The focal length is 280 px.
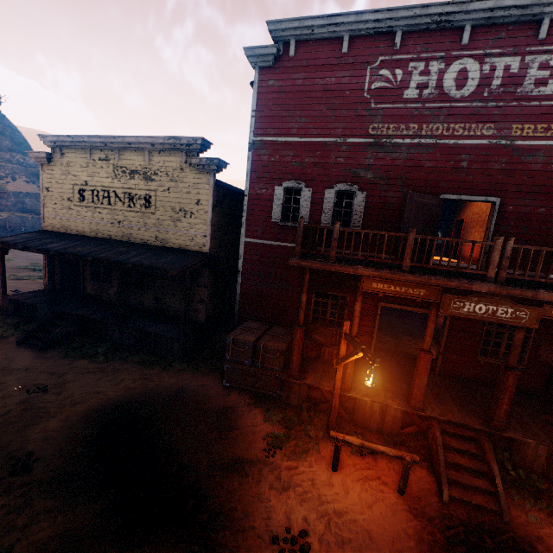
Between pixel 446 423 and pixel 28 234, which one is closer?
pixel 446 423

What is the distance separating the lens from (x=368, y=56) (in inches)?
375

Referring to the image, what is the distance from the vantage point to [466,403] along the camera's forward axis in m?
8.41

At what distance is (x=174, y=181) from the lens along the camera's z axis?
40.0 ft

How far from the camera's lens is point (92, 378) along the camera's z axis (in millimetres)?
9359

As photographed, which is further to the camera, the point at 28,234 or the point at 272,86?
the point at 28,234

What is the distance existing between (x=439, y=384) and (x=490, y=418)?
188 cm

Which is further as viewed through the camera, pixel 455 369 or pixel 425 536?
pixel 455 369

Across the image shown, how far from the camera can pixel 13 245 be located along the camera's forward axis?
12.6 meters

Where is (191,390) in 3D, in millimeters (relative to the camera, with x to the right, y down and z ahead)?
(-2845, 3827, 9242)

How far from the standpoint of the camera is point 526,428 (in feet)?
24.6

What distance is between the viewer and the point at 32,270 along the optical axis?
77.5 ft

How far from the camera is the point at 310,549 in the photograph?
16.3 feet

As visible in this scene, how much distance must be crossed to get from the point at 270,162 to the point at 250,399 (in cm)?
882

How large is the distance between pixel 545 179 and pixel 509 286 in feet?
16.0

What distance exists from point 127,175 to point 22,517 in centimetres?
1219

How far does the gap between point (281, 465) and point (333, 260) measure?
5300 millimetres

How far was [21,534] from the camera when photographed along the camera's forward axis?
15.5 feet

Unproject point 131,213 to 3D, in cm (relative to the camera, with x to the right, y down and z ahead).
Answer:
(-684, -296, 1306)

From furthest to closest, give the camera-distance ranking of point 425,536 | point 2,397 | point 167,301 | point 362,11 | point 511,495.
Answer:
point 167,301, point 362,11, point 2,397, point 511,495, point 425,536

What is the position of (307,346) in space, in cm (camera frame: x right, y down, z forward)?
(112, 255, 1012)

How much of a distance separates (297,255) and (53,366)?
9471mm

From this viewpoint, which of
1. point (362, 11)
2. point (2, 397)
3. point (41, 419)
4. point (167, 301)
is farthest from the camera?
point (167, 301)
